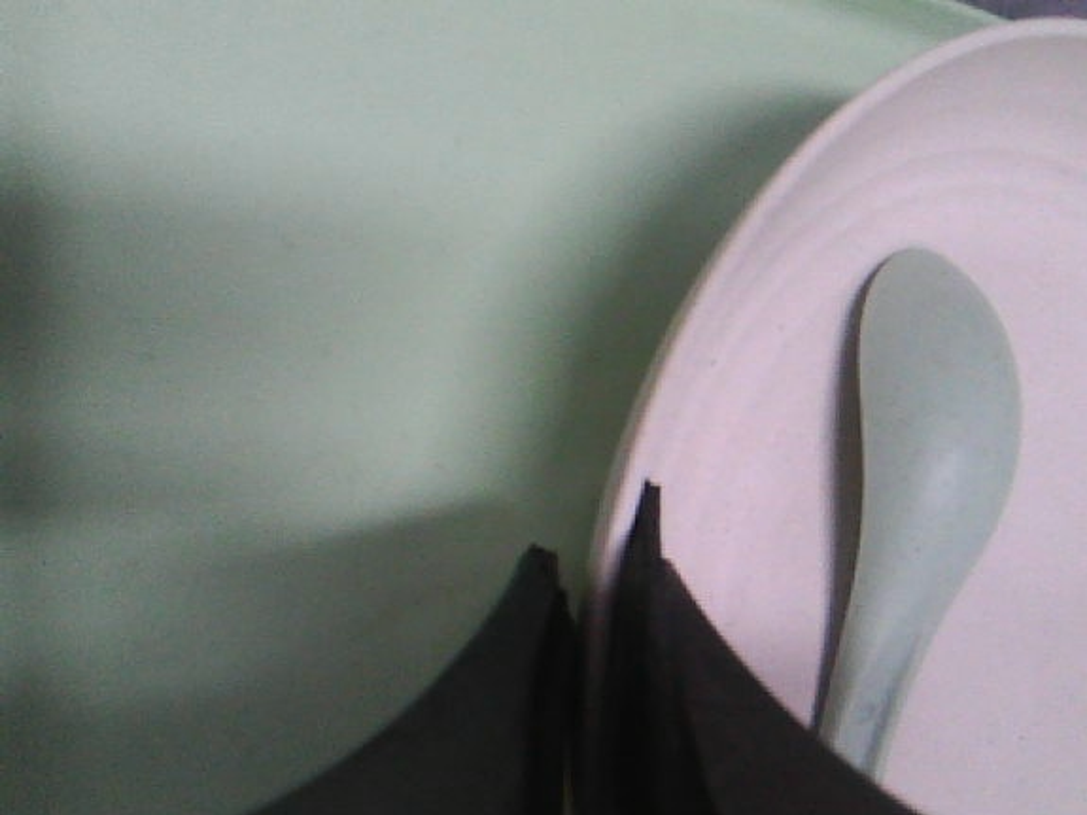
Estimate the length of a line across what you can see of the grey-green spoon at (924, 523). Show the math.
Real size: about 8.6 cm
Endpoints: (907, 695), (951, 263)
Size in pixels = sqrt((951 - 907)^2 + (695 - 263)^2) = 434 px
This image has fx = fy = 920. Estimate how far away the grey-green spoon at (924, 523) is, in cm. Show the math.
Depth = focal length * real size / size in pixels = 920 * 8.6 / 434 = 18.2 cm
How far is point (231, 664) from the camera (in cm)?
12.4
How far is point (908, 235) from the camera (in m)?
0.183
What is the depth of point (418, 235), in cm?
15.3
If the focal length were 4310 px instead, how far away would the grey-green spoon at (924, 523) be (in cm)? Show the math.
Depth = focal length * real size / size in pixels = 4310 * 8.6 / 434 = 85.4 cm
